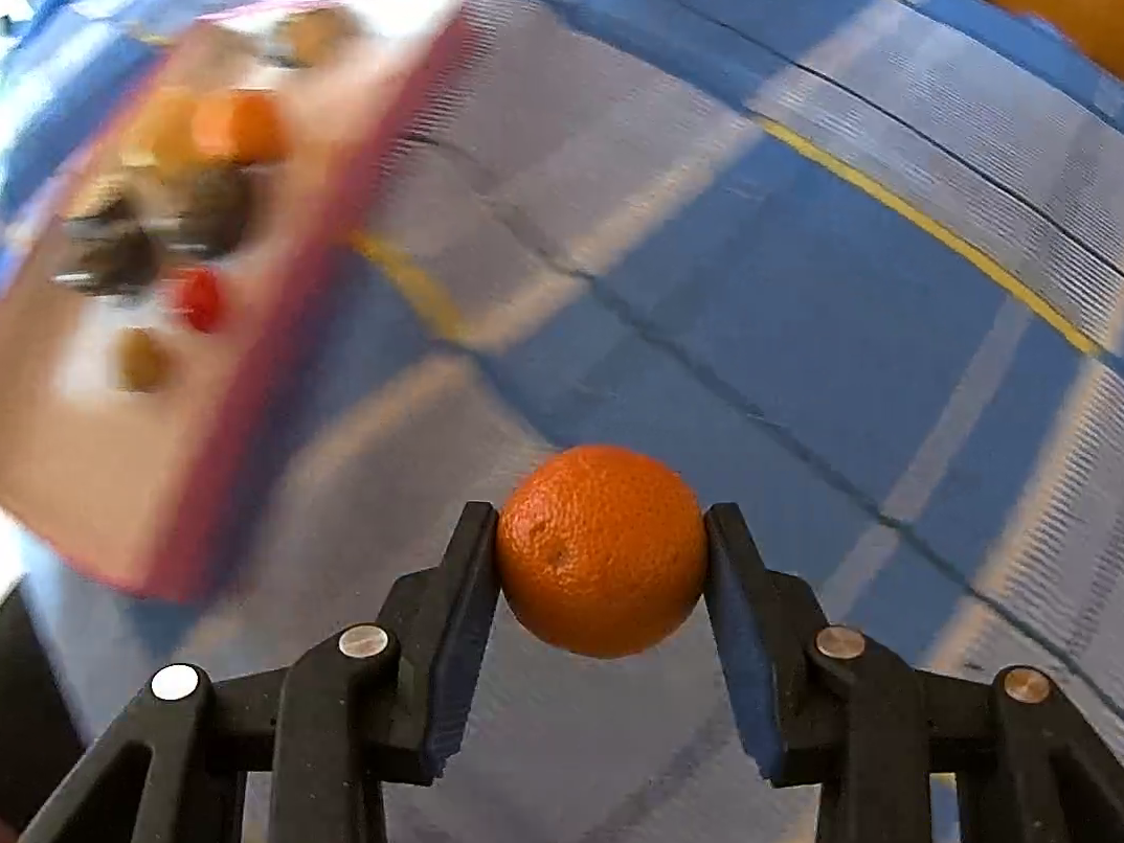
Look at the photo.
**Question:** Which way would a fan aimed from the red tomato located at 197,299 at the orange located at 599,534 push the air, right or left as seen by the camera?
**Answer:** Right.

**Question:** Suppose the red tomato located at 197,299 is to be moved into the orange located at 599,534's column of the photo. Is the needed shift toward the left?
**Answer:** No.

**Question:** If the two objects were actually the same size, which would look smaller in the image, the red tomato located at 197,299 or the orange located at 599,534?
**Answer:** The red tomato.

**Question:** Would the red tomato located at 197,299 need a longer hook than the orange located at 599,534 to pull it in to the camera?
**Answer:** Yes.

